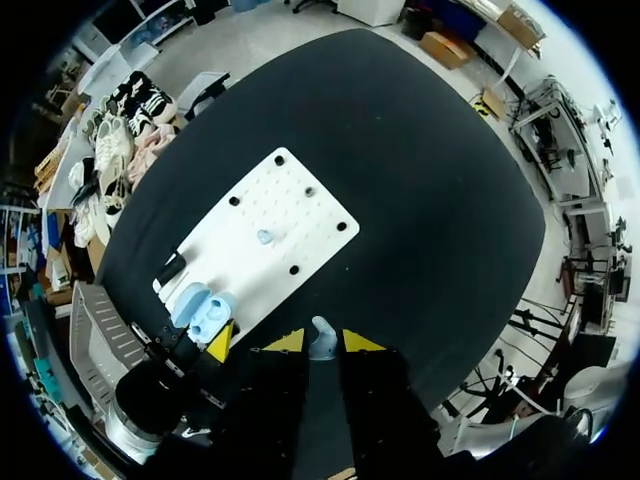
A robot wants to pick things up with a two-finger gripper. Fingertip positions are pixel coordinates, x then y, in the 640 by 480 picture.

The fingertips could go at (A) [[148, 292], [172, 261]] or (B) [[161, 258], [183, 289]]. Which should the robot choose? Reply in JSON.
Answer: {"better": "B", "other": "finger_hits_object"}

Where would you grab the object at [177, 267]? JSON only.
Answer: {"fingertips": [[169, 257], [183, 279]]}

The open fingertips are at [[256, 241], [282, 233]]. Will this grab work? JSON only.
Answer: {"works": true}

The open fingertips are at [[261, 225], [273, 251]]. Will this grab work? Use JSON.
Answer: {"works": true}

